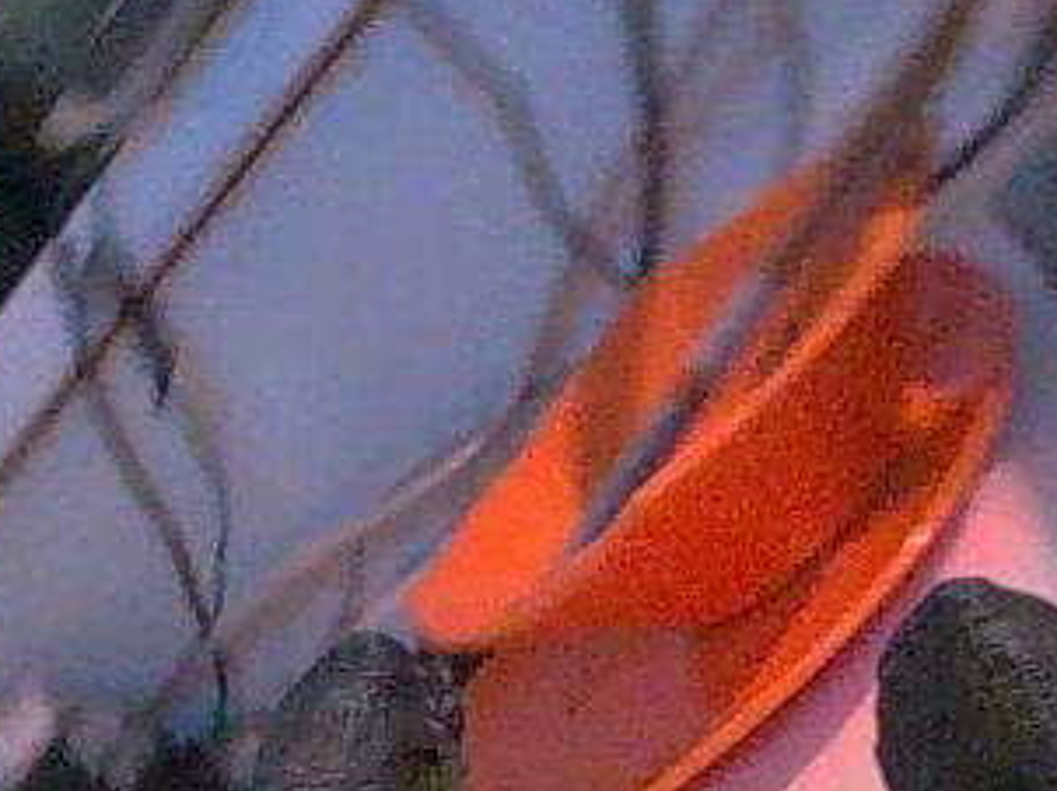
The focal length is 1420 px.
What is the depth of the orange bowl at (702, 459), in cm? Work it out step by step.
Actual size: about 13.6 cm
Edges: (573, 631), (906, 189)
Size in pixels = sqrt((906 - 573)^2 + (631 - 189)^2) = 553 px
Distance = focal length * actual size / size in pixels = 1420 * 13.6 / 553 = 34.9 cm
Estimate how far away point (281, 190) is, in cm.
54.1
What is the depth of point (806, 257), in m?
0.344
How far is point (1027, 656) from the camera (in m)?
0.085
